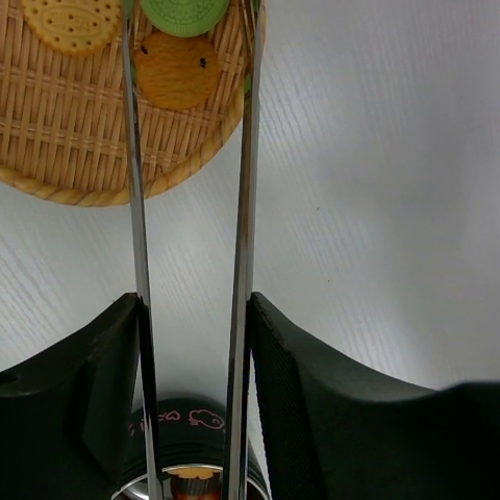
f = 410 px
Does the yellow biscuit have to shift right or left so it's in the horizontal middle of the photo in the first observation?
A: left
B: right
B
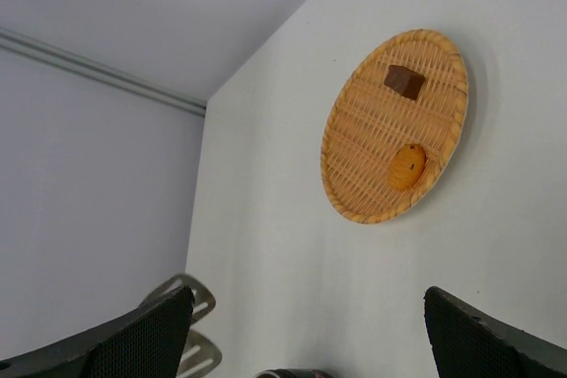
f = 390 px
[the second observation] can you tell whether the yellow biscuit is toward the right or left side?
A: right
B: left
A
